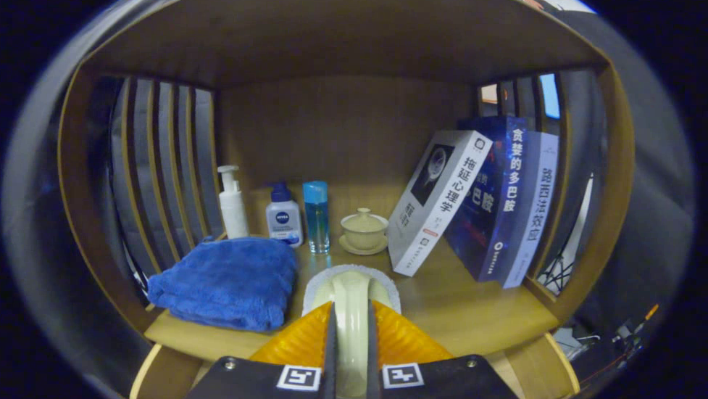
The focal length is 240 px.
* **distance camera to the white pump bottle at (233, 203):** 37cm
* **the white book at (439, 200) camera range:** 29cm
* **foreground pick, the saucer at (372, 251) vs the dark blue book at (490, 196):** the dark blue book
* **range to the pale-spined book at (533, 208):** 23cm
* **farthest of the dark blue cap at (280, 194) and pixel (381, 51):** the dark blue cap at (280, 194)
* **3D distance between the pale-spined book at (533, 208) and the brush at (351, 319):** 26cm
